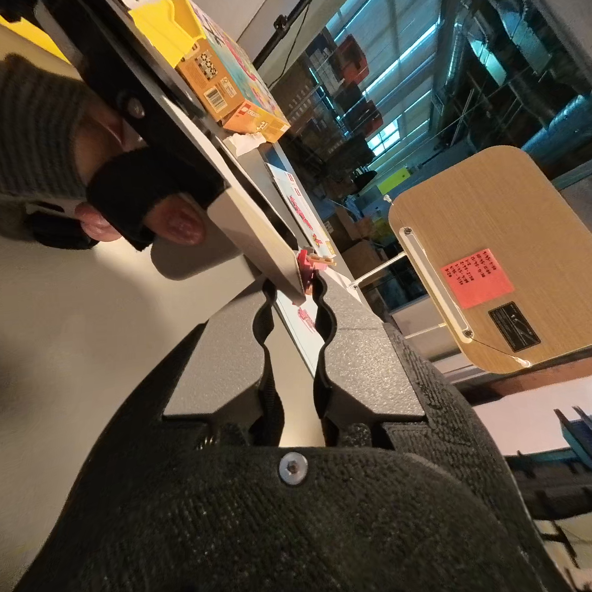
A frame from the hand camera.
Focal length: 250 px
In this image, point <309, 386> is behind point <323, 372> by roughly 21.1 centimetres.
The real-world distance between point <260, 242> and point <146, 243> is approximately 5.8 centimetres.
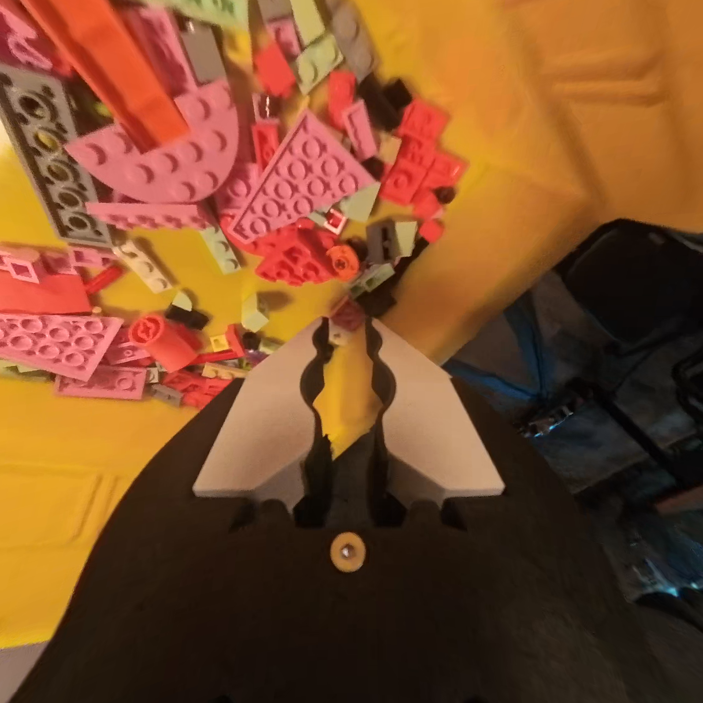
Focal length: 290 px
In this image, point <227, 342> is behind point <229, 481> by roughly 8.5 centimetres.
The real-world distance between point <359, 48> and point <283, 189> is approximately 4.6 centimetres.
